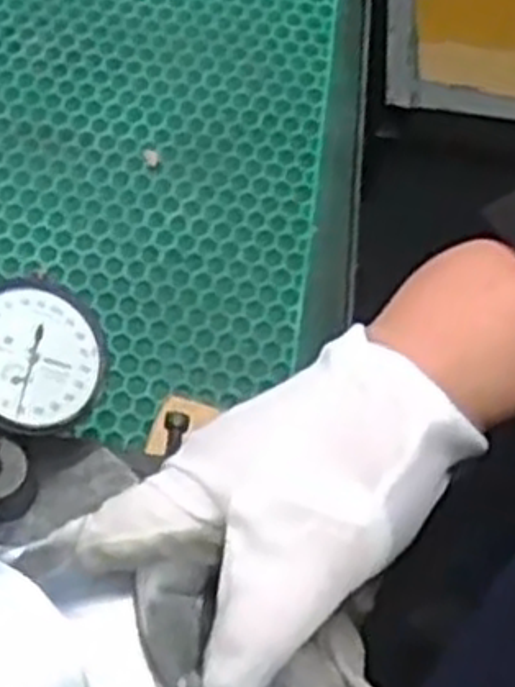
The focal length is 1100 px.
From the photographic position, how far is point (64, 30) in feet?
2.167

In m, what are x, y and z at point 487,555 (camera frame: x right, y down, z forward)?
(0.071, 0.065, 0.358)

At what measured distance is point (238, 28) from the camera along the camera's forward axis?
68.6 cm

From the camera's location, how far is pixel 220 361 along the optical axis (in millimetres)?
585

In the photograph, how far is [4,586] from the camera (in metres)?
0.305

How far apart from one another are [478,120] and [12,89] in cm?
36.0

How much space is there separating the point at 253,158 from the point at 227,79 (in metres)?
0.057

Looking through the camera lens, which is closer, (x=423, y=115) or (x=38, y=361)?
(x=38, y=361)

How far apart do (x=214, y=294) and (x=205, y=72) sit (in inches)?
5.96

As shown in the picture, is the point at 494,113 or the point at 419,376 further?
the point at 494,113

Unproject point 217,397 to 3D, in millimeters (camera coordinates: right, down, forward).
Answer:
(-21, 28, 579)

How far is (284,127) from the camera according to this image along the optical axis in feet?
2.152

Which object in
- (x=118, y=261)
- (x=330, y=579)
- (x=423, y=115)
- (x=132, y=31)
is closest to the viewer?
(x=330, y=579)

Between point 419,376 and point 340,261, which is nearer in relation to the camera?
point 419,376

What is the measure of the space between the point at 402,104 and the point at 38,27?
0.293 m

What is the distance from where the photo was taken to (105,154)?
63.0 cm

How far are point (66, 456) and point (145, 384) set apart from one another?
0.161 meters

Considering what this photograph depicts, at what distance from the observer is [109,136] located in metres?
0.634

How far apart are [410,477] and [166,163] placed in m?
0.357

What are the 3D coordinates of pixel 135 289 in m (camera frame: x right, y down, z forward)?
(-0.067, -0.030, 0.597)

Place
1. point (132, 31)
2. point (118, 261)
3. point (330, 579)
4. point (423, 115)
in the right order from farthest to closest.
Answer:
point (423, 115), point (132, 31), point (118, 261), point (330, 579)

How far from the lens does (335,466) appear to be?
0.323m

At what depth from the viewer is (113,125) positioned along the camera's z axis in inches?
25.05
